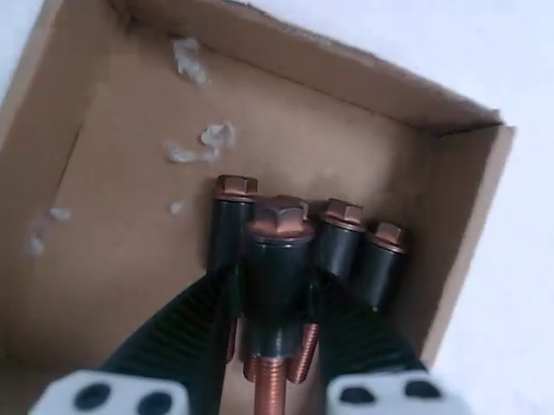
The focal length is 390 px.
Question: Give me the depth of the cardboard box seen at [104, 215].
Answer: 0.167 m

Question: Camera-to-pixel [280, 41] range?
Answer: 0.135 m

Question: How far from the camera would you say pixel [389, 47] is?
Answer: 0.174 m

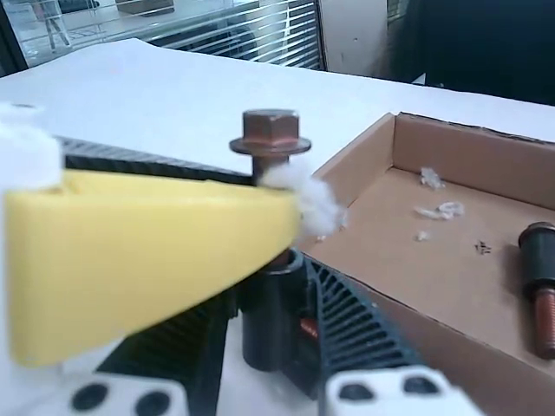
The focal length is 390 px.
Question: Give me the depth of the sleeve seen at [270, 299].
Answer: 0.115 m

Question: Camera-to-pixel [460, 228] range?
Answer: 0.253 m

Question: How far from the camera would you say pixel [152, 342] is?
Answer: 0.090 m

